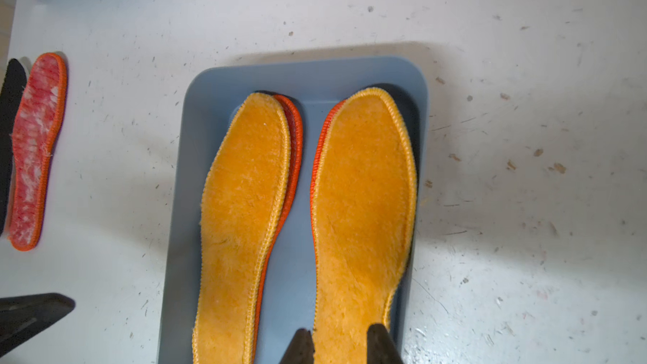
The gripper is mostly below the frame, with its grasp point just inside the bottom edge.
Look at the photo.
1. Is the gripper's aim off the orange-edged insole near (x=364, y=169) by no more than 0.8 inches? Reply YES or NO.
NO
